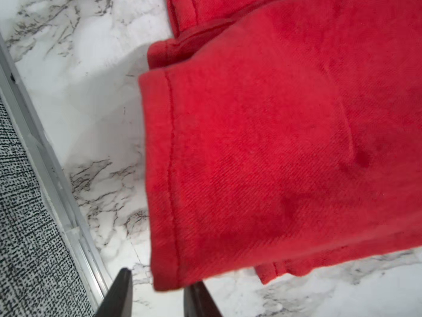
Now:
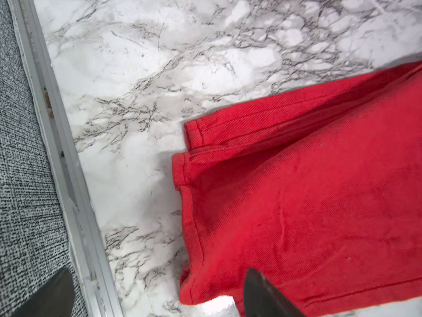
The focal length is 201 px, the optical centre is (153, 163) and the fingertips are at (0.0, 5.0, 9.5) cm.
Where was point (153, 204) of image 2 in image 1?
[128, 127]
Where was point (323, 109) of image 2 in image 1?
out of view
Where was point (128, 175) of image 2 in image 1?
[89, 88]
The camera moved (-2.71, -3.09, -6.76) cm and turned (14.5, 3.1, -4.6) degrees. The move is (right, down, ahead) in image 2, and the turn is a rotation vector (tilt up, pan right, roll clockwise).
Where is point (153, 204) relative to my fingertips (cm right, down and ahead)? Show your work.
In image 1: (128, 127)
Lens distortion: small
With the camera's turn undone = (128, 127) rotated by (-14.5, -3.1, 4.6) degrees = (118, 176)
Disparity in x = 118 - 153 = -35 px
Pixels from centre = 118 - 153 = -35 px
Depth = (focal length * move right - pixels from centre * move ahead) / disparity = (201 * (-2.71) - (-35) * (-6.76)) / (-35) = (-544.71 - 236.6) / (-35) = -781.31 / (-35) = 22.3 cm
Right of the camera: about 0.0 cm
Down from the camera: about 4.3 cm
From the fingertips = (right, down, depth) - fingertips = (0.0, 4.3, 22.3) - (0.0, 5.0, 9.5) = (0.0, -0.7, 12.8) cm
Between the fingers? no
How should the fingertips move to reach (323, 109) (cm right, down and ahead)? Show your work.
In image 1: out of view, so can't triangulate
Estimated depth: about 21.9 cm
Right of the camera: about 18.5 cm
Down from the camera: about -5.5 cm
From the fingertips = (right, down, depth) - fingertips = (18.5, -5.5, 21.9) - (0.0, 5.0, 9.5) = (18.5, -10.5, 12.4) cm
Between the fingers? no
